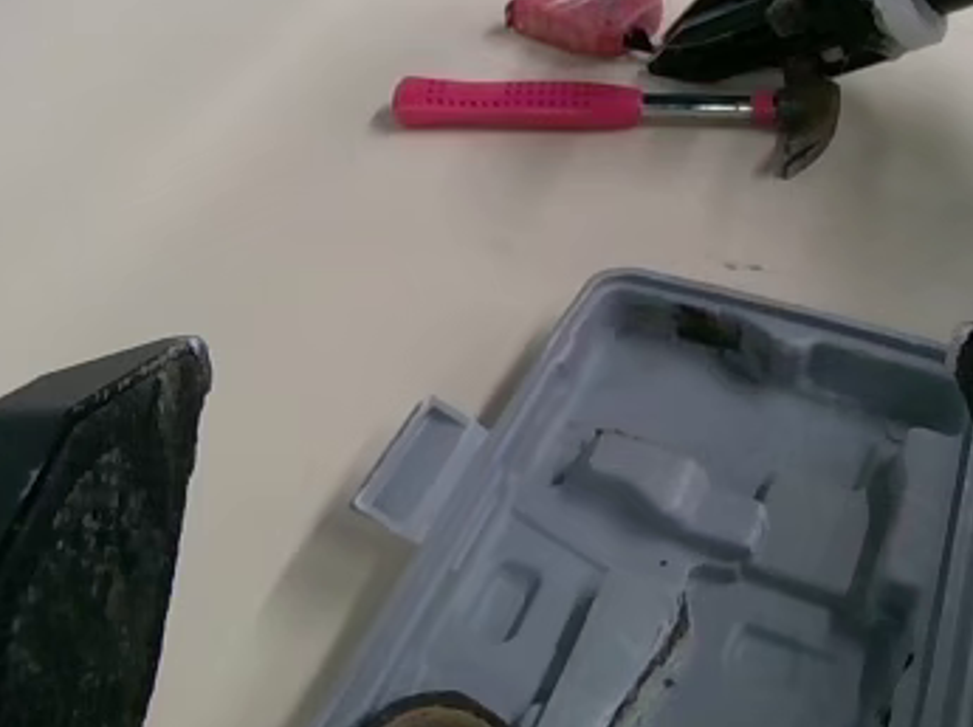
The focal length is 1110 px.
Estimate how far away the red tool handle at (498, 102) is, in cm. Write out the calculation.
Actual span ≈ 9.8 cm
Endpoints: (393, 102), (641, 102)
Span in pixels = 641 − 393 = 248 px
Depth = focal length × actual span / span in pixels = 1110 × 9.8 / 248 = 43.9 cm
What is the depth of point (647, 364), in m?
0.326
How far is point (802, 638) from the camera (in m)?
0.252
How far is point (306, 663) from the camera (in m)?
0.256
